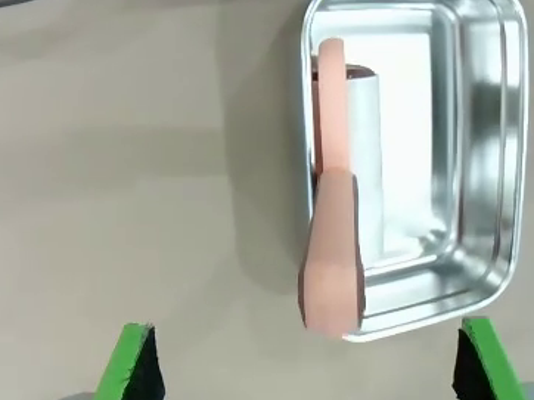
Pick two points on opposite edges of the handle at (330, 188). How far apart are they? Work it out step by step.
Actual span ≈ 13.0 cm
Edge pixels: (330, 39), (330, 337)
Apparent span = 337 − 39 = 298 px
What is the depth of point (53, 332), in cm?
28.1
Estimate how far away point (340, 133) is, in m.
0.236
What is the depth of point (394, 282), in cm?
32.2
